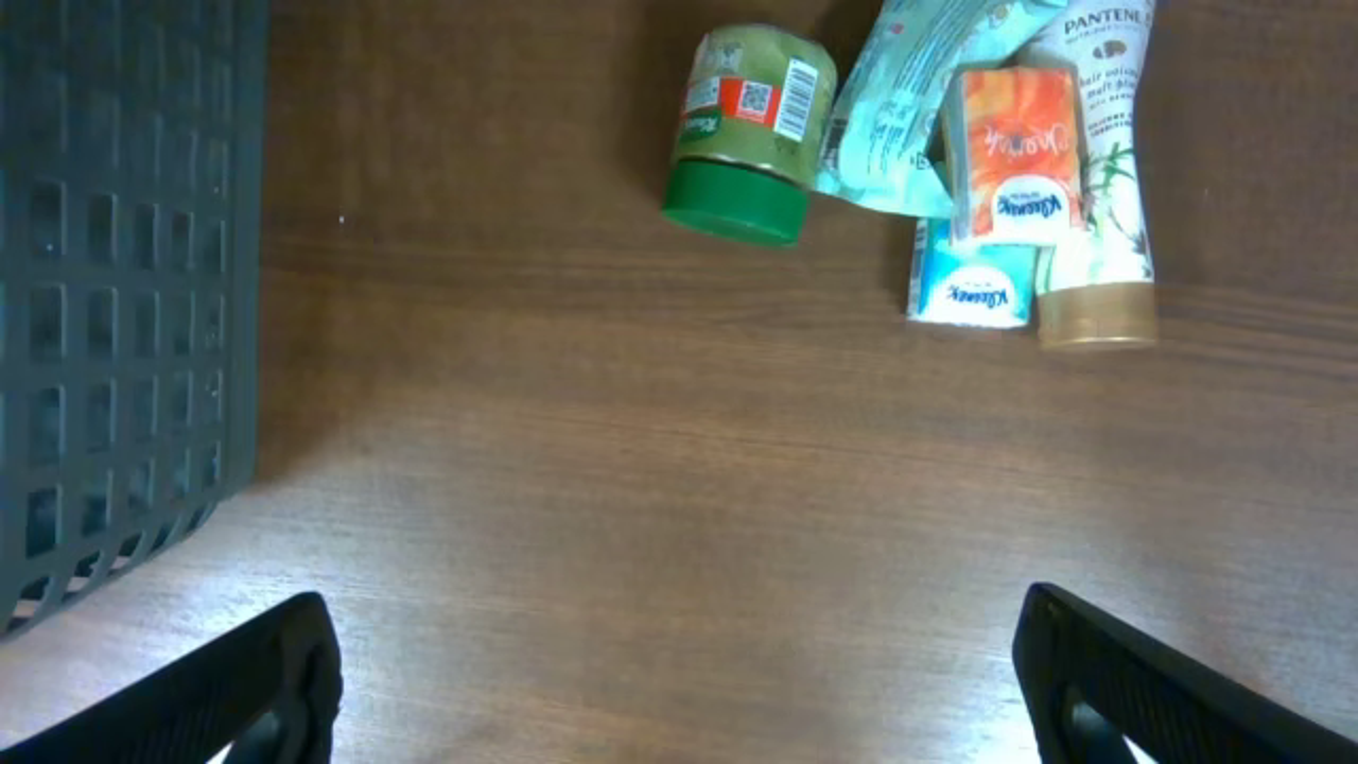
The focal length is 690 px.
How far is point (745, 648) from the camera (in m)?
0.381
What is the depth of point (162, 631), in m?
0.403
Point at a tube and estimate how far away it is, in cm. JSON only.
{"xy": [1095, 274], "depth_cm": 30.7}
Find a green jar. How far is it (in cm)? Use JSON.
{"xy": [760, 81], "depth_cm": 29.5}
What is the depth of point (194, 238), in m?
0.319
